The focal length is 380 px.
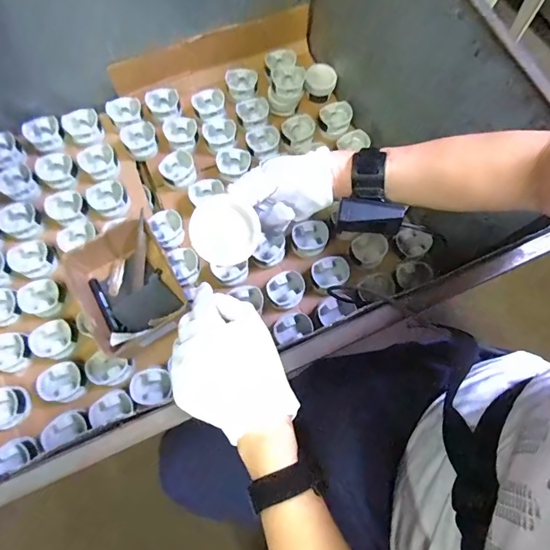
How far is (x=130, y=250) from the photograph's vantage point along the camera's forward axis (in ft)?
2.47

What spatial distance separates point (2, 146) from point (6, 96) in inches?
4.07

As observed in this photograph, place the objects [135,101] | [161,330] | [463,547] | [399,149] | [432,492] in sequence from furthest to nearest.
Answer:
[135,101] → [161,330] → [399,149] → [432,492] → [463,547]

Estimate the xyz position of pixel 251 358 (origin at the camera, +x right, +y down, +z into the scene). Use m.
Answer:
(-0.021, 0.074, 0.338)

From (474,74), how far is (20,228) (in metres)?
0.87

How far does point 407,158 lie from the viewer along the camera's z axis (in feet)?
1.32

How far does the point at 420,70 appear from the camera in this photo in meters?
0.66

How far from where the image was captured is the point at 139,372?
0.72 metres

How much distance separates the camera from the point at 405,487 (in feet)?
1.23

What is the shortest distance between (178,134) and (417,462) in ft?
2.62

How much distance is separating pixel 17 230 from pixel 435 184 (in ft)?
2.62

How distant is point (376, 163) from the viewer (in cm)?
41.2

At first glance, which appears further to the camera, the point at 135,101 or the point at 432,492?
the point at 135,101

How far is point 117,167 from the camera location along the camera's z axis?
2.749 feet

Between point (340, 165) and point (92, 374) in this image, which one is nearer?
point (340, 165)

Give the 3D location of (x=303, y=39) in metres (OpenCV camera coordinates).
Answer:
(0.072, -0.591, 0.955)

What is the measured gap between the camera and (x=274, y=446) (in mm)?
304

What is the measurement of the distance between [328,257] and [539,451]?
1.893 ft

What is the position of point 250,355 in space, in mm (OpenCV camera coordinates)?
(-22, 72, 339)

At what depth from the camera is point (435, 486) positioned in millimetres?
343

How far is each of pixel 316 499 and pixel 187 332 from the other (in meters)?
0.17

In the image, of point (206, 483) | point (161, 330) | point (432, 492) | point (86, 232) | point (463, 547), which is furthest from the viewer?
point (86, 232)

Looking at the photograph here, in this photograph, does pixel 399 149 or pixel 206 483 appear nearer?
pixel 399 149
